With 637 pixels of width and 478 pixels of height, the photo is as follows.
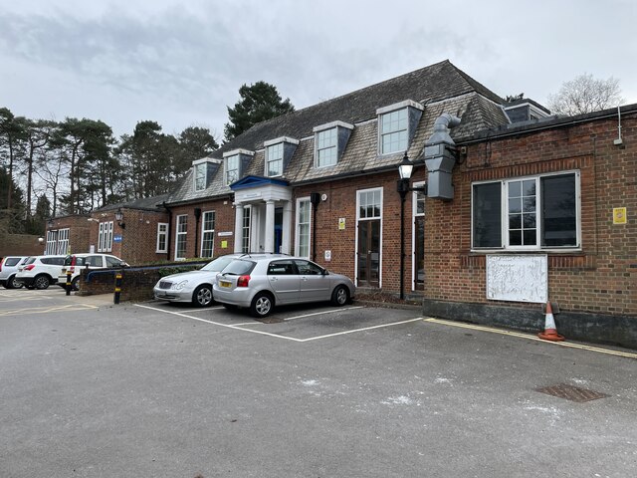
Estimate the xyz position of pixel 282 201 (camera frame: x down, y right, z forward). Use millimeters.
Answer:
(-1551, -1510, 17828)

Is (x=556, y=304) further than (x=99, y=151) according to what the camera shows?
No

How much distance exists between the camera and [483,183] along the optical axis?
31.6 ft

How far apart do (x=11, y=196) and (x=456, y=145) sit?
167 feet

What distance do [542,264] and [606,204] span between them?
1.57m

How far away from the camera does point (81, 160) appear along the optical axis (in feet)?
148

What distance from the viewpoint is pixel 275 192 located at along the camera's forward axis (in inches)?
683

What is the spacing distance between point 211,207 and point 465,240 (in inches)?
611

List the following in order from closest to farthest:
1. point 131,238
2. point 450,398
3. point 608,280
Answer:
point 450,398 → point 608,280 → point 131,238

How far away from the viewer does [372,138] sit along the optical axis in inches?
603

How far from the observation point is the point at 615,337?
7742 millimetres

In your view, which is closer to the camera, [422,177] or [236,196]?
[422,177]

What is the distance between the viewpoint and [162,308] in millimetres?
12664

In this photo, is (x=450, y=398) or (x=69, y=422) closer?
(x=69, y=422)

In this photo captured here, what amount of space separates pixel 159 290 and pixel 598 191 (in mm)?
11254

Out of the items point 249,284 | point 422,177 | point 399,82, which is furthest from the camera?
point 399,82

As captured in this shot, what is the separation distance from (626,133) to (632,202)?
1266 millimetres

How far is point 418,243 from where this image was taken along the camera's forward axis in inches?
519

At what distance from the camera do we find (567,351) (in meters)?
7.35

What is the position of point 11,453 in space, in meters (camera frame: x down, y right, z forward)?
(1.76, -2.52, 3.52)

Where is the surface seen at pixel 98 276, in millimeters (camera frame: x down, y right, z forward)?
(1415, -8360, 16266)

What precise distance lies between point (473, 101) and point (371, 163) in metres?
3.68

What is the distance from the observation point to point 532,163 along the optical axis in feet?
29.1
